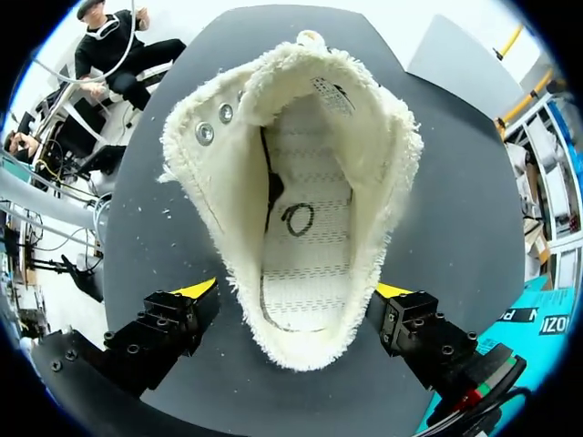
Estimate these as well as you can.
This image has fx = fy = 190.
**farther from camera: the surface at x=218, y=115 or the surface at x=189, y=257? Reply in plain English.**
The surface at x=189, y=257 sits farther back.

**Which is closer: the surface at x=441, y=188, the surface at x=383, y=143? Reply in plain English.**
Looks like the surface at x=383, y=143.

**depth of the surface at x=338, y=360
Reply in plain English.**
Estimated at 12.4 cm.

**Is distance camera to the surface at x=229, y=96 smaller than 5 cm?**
no

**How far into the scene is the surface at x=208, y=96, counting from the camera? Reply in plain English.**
It's 6.5 cm away.

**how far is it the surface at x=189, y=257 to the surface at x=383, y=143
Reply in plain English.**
Straight line: 15.5 cm.

